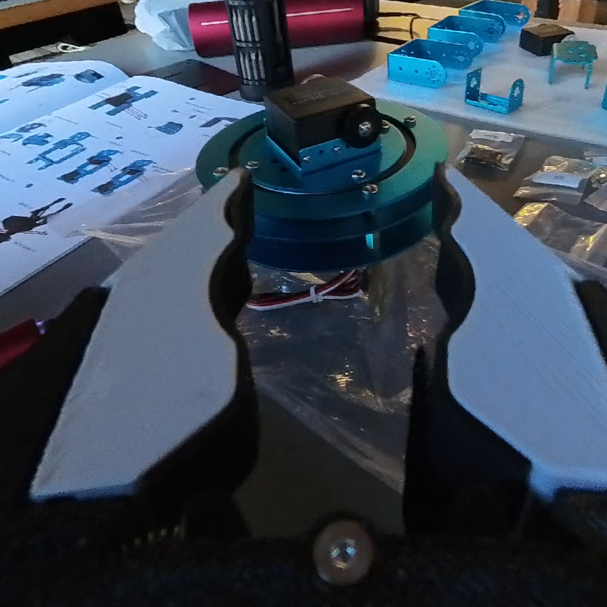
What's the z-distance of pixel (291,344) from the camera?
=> ~25.4 cm
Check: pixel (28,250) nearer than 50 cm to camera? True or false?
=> True
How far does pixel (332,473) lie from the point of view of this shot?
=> ~20.7 cm
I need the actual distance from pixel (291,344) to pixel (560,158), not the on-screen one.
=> ~23.6 cm
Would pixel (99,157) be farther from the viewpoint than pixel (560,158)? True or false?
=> True
